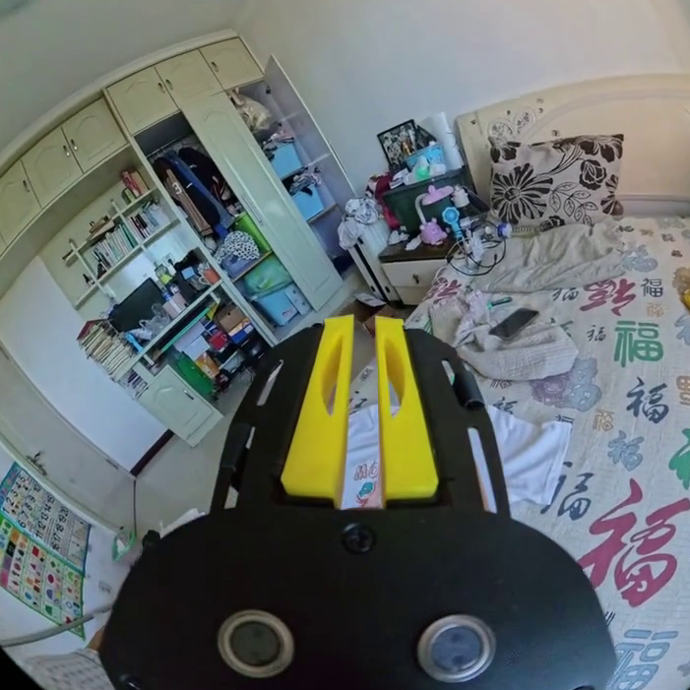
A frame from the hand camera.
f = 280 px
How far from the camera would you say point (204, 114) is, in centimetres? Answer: 149.4 cm
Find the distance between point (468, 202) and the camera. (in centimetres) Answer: 124.8 cm
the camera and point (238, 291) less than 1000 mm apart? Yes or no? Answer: no
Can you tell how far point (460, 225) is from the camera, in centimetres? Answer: 127.6 cm
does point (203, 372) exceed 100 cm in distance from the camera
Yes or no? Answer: yes
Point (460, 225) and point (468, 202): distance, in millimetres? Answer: 146 mm
